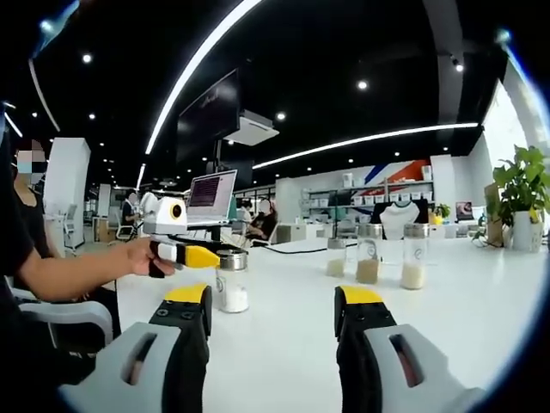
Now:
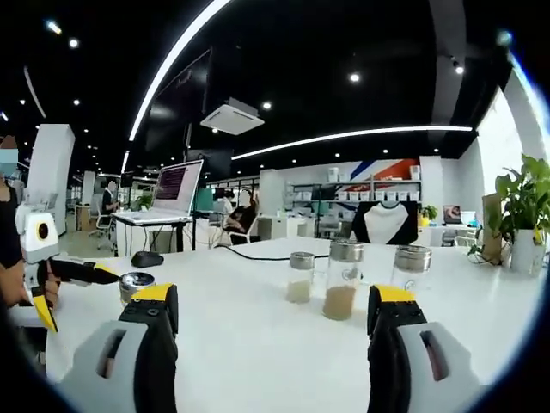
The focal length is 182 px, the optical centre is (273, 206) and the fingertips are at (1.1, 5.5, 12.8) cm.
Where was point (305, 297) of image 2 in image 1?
[341, 272]
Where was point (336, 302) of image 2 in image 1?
[366, 273]
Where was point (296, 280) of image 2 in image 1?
[334, 259]
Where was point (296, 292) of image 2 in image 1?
[333, 269]
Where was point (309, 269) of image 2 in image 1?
[343, 249]
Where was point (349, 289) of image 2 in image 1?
[374, 263]
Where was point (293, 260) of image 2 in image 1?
[330, 243]
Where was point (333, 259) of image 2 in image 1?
[363, 237]
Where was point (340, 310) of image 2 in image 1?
[369, 278]
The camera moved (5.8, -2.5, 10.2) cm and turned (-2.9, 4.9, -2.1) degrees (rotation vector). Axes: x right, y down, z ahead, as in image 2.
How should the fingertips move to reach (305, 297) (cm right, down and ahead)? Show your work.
In image 1: (341, 272)
Lens distortion: small
With the camera's turn undone = (341, 272) rotated by (2.9, -4.9, 2.1) degrees = (321, 262)
Parallax in y = 262 - 297 = -35 px
Pixels from centre = 262 - 206 = 56 px
Depth = (focal length · move down - pixels from centre · move ahead) / parallax = (182 · (-2.5) - 56 · 10.2) / (-35) = (-455 - 571.2) / (-35) = -1026.2 / (-35) = 29.3 cm
Right of the camera ≈ 5.8 cm
Down from the camera ≈ 16.2 cm
Offset = (right, down, depth) - fingertips = (5.8, 16.2, 29.3) - (1.1, 5.5, 12.8) = (4.7, 10.7, 16.5) cm
Would the fingertips close on that exact spot? no
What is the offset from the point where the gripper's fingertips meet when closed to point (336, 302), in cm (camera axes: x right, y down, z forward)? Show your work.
In image 1: (366, 273)
Lens distortion: too large to triangulate
Estimated depth ≈ 22.9 cm
Right of the camera ≈ 9.3 cm
Down from the camera ≈ 14.1 cm
Offset = (right, down, depth) - fingertips = (9.3, 14.1, 22.9) - (1.1, 5.5, 12.8) = (8.2, 8.6, 10.1) cm
Would the fingertips close on that exact spot? no
